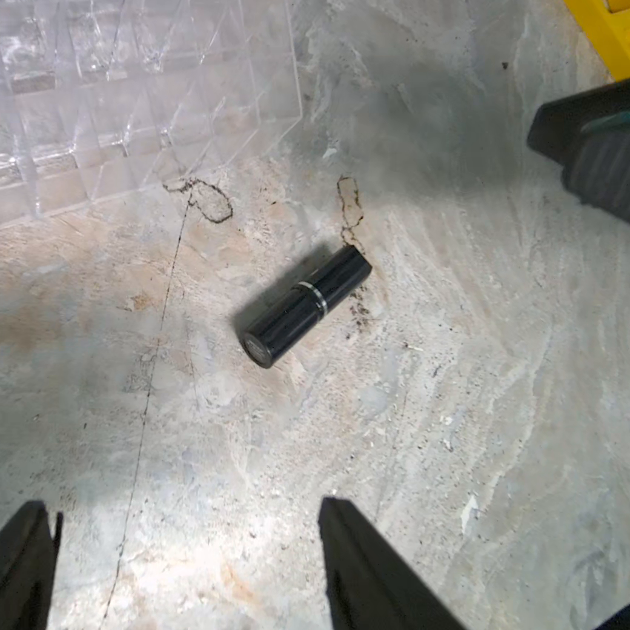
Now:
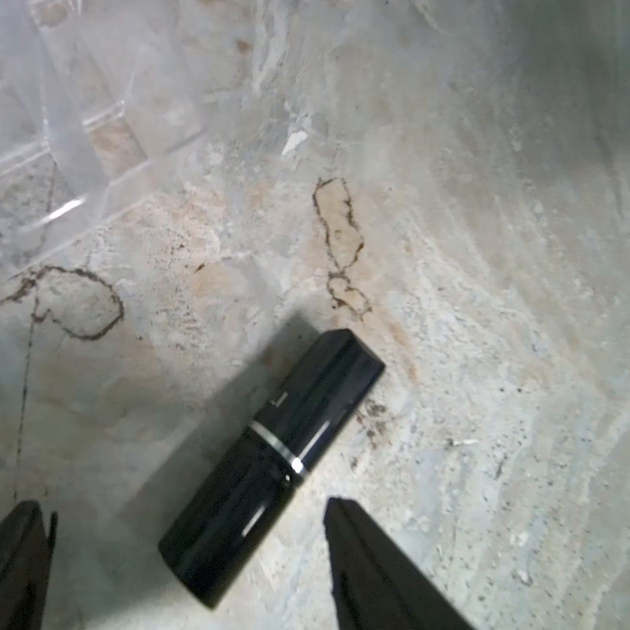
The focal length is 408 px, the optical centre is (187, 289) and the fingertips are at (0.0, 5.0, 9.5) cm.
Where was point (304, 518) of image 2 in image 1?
[316, 358]
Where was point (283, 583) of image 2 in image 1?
[302, 390]
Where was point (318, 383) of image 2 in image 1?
[336, 268]
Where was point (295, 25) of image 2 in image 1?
[335, 94]
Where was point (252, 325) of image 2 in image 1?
[298, 241]
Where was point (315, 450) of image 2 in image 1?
[333, 300]
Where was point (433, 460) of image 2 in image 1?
[395, 351]
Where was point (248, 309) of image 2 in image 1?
[297, 232]
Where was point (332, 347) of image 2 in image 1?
[346, 252]
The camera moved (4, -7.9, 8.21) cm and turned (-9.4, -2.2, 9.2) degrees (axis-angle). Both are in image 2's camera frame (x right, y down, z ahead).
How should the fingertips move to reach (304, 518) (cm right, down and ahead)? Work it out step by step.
In image 1: (316, 358)
Lens distortion: small
With the camera's turn undone = (316, 358) rotated by (9.4, 2.2, -9.2) degrees = (336, 268)
Disparity in y = 268 - 518 = -250 px
Pixels from centre = 268 - 289 = -21 px
Depth = (focal length × move down - pixels from centre × move ahead) / disparity = (408 × (-7.9) - (-21) × 8.21) / (-250) = (-3223.2 - (-172.41)) / (-250) = -3050.79 / (-250) = 12.2 cm
Right of the camera ≈ 3.5 cm
Down from the camera ≈ 6.4 cm
Offset = (right, down, depth) - fingertips = (3.5, 6.4, 12.2) - (0.0, 5.0, 9.5) = (3.5, 1.4, 2.7) cm
Between the fingers? no
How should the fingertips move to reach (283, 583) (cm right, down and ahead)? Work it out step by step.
In image 1: (302, 390)
Lens distortion: small
With the camera's turn undone = (302, 390) rotated by (9.4, 2.2, -9.2) degrees = (325, 302)
Disparity in y = 302 - 583 = -281 px
Pixels from centre = 302 - 289 = 13 px
Depth = (focal length × move down - pixels from centre × move ahead) / disparity = (408 × (-7.9) - 13 × 8.21) / (-281) = (-3223.2 - 106.73) / (-281) = -3329.93 / (-281) = 11.9 cm
Right of the camera ≈ 2.8 cm
Down from the camera ≈ 8.0 cm
Offset = (right, down, depth) - fingertips = (2.8, 8.0, 11.9) - (0.0, 5.0, 9.5) = (2.8, 3.0, 2.4) cm
Between the fingers? no
